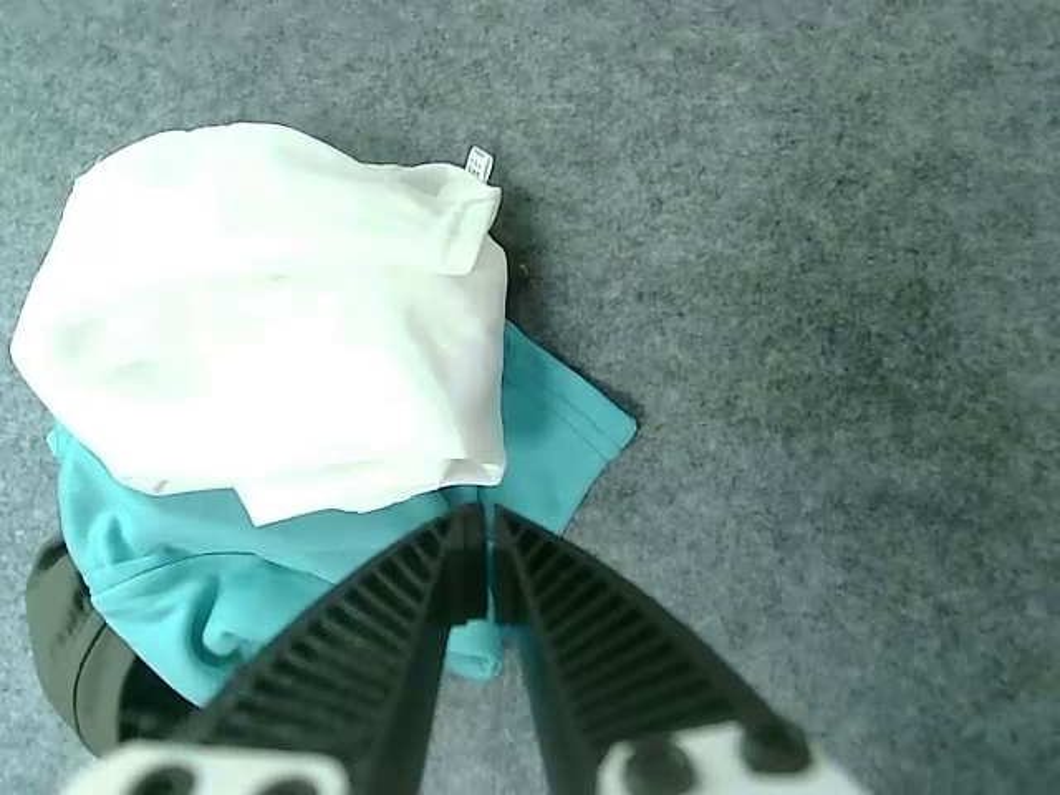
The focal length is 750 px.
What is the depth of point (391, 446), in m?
0.210
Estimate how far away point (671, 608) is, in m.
0.273
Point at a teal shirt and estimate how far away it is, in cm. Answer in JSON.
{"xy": [192, 583], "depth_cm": 24.1}
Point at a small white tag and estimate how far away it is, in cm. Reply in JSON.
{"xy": [481, 161], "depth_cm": 27.5}
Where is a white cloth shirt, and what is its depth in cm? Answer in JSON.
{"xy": [262, 313], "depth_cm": 22.0}
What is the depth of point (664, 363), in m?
0.273
